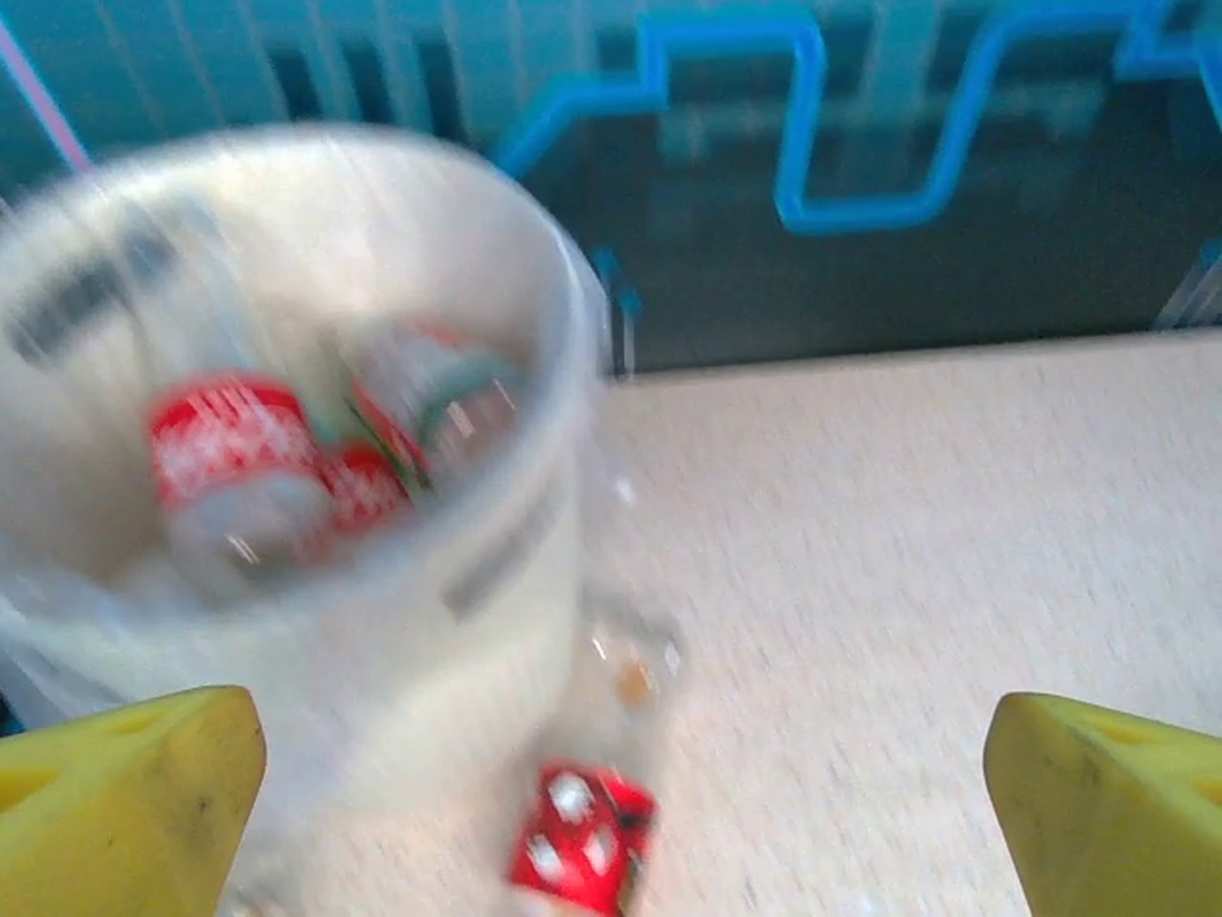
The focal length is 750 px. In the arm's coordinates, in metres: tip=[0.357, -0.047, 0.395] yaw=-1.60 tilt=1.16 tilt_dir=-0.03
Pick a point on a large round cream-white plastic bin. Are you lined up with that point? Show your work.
Large round cream-white plastic bin: pixel (411, 640)
Going straight down, the gripper lands: below the picture
Offset right in the picture ≈ -0.069 m
Offset up in the picture ≈ 0.076 m
Picture right, in the arm's axes = (cos(yaw), sin(yaw)) = (cos(-1.60), sin(-1.60)) = (-0.029, -1.000)
Picture up, in the arm's axes = (-sin(yaw), cos(yaw)) = (1.000, -0.029)
Move = offset right × picture right + offset up × picture up = -0.069 × (-0.029, -1.000) + 0.076 × (1.000, -0.029) = (0.078, 0.067) m
Target = tip + move = (0.357, -0.047) + (0.078, 0.067) = (0.435, 0.020) m
Distance to move = √(0.078² + 0.067²) = 0.103 m
Lined up (within 0.02 m)? 0.103 ≥ 0.02, so no
